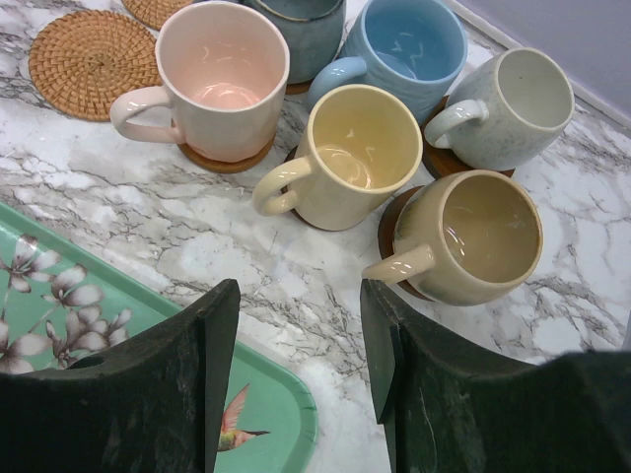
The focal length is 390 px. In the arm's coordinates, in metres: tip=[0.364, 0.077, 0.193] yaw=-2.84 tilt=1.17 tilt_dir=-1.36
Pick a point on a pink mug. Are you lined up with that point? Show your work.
Pink mug: pixel (222, 54)
Where the gripper would land, going straight down: (259, 320)
Error right in the image ≈ -0.041 m
Error up in the image ≈ 0.196 m
Image right, in the arm's axes = (cos(yaw), sin(yaw)) = (cos(-2.84), sin(-2.84)) = (-0.955, -0.297)
Image up, in the arm's axes = (-sin(yaw), cos(yaw)) = (0.297, -0.955)
Move = error right * image right + error up * image up = -0.041 * (-0.955, -0.297) + 0.196 * (0.297, -0.955) = (0.097, -0.175) m
Target = tip + move = (0.364, 0.077) + (0.097, -0.175) = (0.461, -0.098) m
Length of the move = sqrt(0.097^2 + (-0.175)^2) = 0.200 m
Lined up (within 0.02 m)? 0.200 >= 0.02, so no
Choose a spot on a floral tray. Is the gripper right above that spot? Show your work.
Floral tray: pixel (71, 305)
Where the gripper would land, going straight down: (259, 320)
Error right in the image ≈ -0.140 m
Error up in the image ≈ 0.009 m
Image right, in the arm's axes = (cos(yaw), sin(yaw)) = (cos(-2.84), sin(-2.84)) = (-0.955, -0.297)
Image up, in the arm's axes = (-sin(yaw), cos(yaw)) = (0.297, -0.955)
Move = error right * image right + error up * image up = -0.140 * (-0.955, -0.297) + 0.009 * (0.297, -0.955) = (0.136, 0.033) m
Target = tip + move = (0.364, 0.077) + (0.136, 0.033) = (0.500, 0.110) m
Length of the move = sqrt(0.136^2 + 0.033^2) = 0.140 m
Lined up (within 0.02 m)? 0.140 >= 0.02, so no
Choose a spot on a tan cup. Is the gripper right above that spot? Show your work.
Tan cup: pixel (467, 232)
Where the gripper would land, going straight down: (259, 320)
Error right in the image ≈ 0.174 m
Error up in the image ≈ 0.074 m
Image right, in the arm's axes = (cos(yaw), sin(yaw)) = (cos(-2.84), sin(-2.84)) = (-0.955, -0.297)
Image up, in the arm's axes = (-sin(yaw), cos(yaw)) = (0.297, -0.955)
Move = error right * image right + error up * image up = 0.174 * (-0.955, -0.297) + 0.074 * (0.297, -0.955) = (-0.144, -0.122) m
Target = tip + move = (0.364, 0.077) + (-0.144, -0.122) = (0.220, -0.045) m
Length of the move = sqrt((-0.144)^2 + (-0.122)^2) = 0.189 m
Lined up (within 0.02 m)? 0.189 >= 0.02, so no
